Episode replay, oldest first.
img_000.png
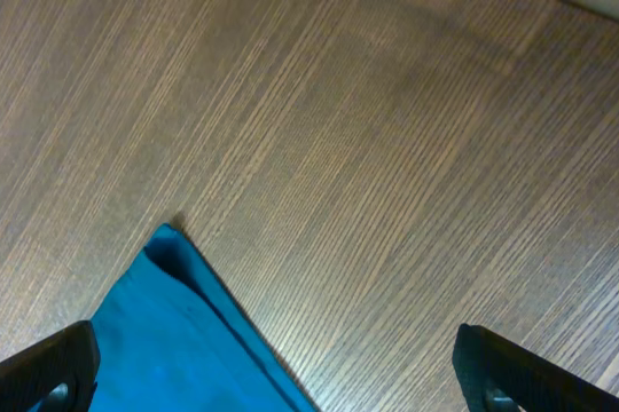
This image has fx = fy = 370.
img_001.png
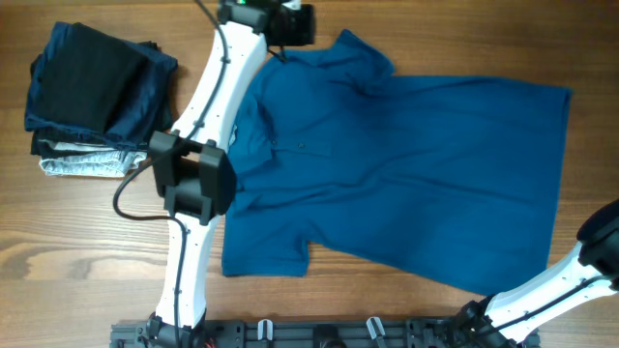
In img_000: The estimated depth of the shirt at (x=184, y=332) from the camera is 257 mm.
